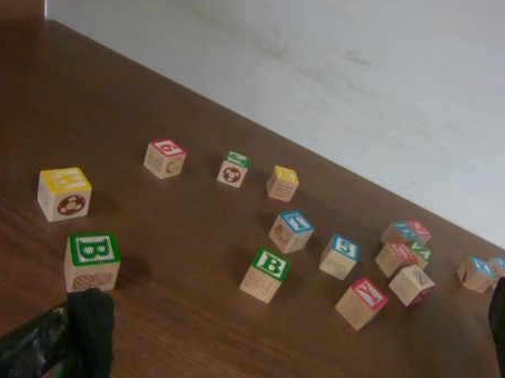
### With fake shallow focus locked on the nearest part of the scene, which of the yellow-topped cube at pixel x=284, y=181 or the green-faced block at pixel x=93, y=246 would look softer?
the yellow-topped cube

### If one person said the green-faced block at pixel x=93, y=246 is left of the yellow-topped cube at pixel x=284, y=181 and another said the yellow-topped cube at pixel x=284, y=181 is left of the green-faced block at pixel x=93, y=246, which claim would be wrong, the second claim or the first claim?
the second claim

### Would the green-faced block at pixel x=93, y=246 lead if the green-faced block at pixel x=93, y=246 and the yellow-topped cube at pixel x=284, y=181 got reeled in toward the camera together?
yes

### Which of the green-faced block at pixel x=93, y=246 or the yellow-topped cube at pixel x=284, y=181 sits with a smaller gap to the image's lower border?
the green-faced block

### Were the photo printed and hung upside down on a wall, which of the yellow-topped cube at pixel x=284, y=181 or the green-faced block at pixel x=93, y=246 would be seen nearer the ceiling?
the green-faced block

### If this photo were rotated 90 degrees clockwise, would the yellow-topped cube at pixel x=284, y=181 be above or below the green-faced block at pixel x=93, y=246?
below

